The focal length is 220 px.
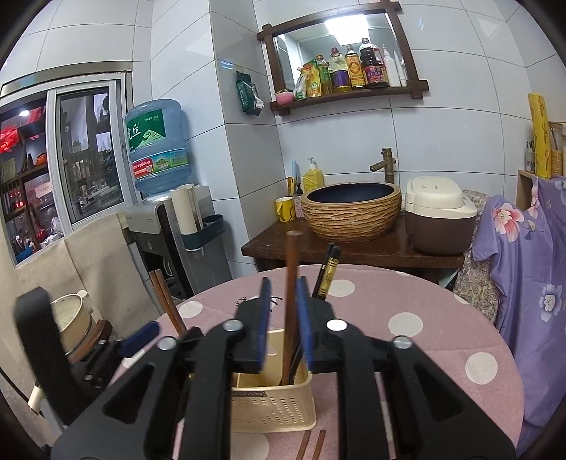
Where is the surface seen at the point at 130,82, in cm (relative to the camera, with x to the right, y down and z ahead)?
(-80.3, -76.6, 72.8)

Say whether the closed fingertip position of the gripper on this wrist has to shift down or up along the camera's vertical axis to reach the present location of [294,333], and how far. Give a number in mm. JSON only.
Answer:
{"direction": "down", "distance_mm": 62}

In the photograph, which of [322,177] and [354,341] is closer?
[354,341]

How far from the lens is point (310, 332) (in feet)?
0.248

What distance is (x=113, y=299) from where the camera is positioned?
737mm

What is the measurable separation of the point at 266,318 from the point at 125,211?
3.342ft

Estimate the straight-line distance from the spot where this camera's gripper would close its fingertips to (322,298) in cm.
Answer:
5.4

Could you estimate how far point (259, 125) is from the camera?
36.66 inches

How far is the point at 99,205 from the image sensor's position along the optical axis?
74.7 cm

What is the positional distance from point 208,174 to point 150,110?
1.228 ft

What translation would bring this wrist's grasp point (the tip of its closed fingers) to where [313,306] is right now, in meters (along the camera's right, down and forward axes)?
(0.012, -0.002, -0.037)

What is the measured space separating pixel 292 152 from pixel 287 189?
0.662ft

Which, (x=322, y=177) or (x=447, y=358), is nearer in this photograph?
(x=447, y=358)

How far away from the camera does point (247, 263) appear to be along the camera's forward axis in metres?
0.959

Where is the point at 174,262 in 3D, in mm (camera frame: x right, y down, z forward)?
(-413, 128, 743)

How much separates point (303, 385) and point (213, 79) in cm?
93.8

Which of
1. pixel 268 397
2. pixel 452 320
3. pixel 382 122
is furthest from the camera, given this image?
pixel 382 122

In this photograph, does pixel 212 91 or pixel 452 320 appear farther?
pixel 212 91

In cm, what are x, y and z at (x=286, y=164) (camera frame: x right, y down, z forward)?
(1.2, -33.8, 112.5)

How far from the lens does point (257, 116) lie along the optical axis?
0.913 m

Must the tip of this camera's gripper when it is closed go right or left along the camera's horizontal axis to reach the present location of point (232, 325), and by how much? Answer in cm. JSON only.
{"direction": "left", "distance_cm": 2.1}

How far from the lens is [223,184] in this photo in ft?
2.791

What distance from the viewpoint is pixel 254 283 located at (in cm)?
57.9

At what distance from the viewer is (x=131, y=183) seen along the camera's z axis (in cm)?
86.9

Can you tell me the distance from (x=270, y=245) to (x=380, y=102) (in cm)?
79.8

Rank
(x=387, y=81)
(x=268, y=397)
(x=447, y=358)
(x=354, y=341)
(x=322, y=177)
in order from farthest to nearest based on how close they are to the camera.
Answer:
(x=322, y=177)
(x=387, y=81)
(x=447, y=358)
(x=268, y=397)
(x=354, y=341)

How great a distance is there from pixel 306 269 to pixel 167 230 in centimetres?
51.1
